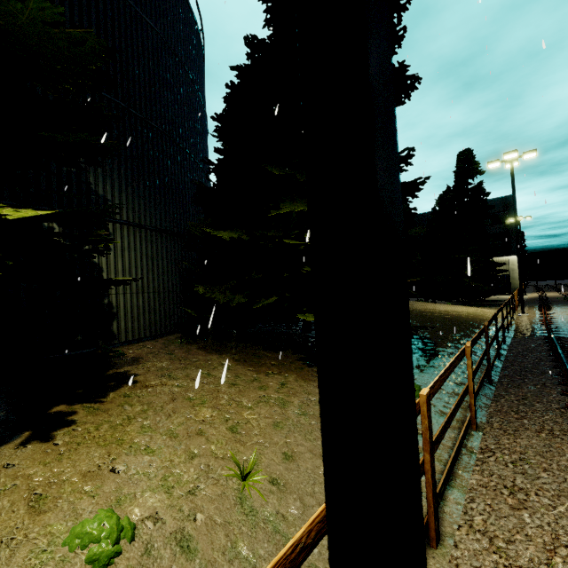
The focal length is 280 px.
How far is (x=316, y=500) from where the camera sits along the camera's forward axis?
316 cm

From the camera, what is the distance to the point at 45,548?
6.82 ft

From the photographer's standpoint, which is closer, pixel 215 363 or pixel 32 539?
pixel 32 539

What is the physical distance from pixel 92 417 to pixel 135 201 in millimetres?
5652

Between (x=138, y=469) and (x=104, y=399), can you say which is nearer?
(x=138, y=469)

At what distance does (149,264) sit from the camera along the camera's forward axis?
7895 mm

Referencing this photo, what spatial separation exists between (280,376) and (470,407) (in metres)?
3.35

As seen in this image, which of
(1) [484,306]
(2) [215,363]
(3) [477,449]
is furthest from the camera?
(1) [484,306]

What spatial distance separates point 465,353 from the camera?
185 inches

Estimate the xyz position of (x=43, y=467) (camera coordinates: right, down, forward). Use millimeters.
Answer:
(-2409, 1833, 2840)

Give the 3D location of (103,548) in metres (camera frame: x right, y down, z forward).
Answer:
(-1.30, 1.90, 2.04)

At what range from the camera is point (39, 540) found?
2.13 m

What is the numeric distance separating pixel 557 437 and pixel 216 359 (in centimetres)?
604

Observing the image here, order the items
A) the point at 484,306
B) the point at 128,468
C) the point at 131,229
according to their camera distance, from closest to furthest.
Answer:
1. the point at 128,468
2. the point at 131,229
3. the point at 484,306

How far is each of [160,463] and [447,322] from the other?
12869 millimetres

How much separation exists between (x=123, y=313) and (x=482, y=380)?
8283mm

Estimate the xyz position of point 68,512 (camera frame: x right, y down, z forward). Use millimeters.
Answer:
(-1819, 1932, 2400)

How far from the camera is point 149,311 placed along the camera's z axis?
25.6 feet

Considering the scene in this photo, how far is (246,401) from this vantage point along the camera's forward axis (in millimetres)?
4770

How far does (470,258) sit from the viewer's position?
2547 centimetres

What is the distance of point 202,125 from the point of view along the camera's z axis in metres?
11.9

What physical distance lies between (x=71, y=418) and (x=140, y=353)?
112 inches

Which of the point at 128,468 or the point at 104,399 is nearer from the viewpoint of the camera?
the point at 128,468
